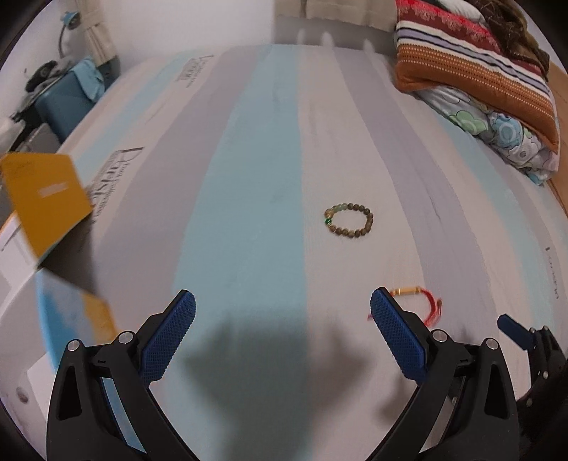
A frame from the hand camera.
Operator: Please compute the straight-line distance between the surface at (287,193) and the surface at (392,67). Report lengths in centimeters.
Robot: ~81.6 cm
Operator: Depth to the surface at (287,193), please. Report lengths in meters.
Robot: ~0.293 m
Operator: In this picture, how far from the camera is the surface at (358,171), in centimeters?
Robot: ~32.1 cm
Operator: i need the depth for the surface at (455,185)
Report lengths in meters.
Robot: ~0.320 m
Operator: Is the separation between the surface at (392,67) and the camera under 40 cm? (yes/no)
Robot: No
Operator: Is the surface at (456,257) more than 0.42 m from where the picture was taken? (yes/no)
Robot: No
